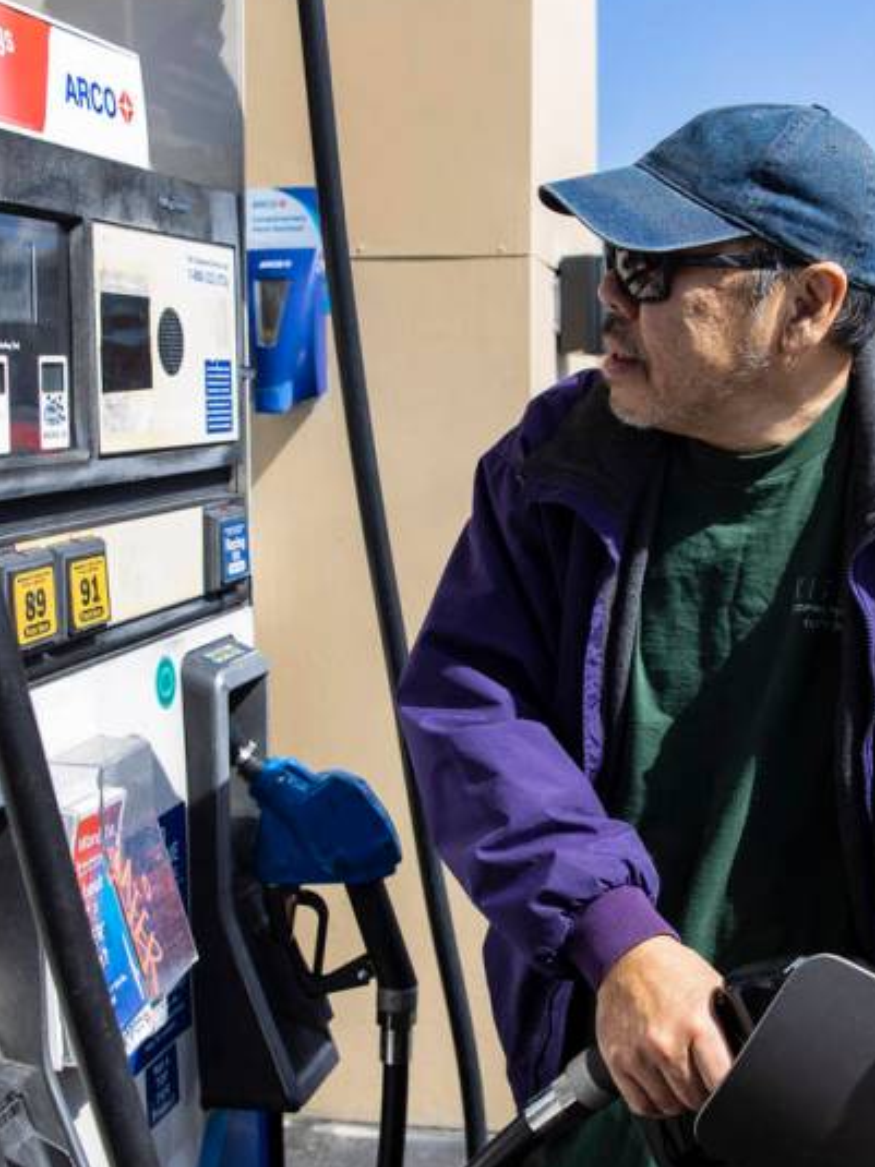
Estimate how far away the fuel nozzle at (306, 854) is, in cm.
212.1
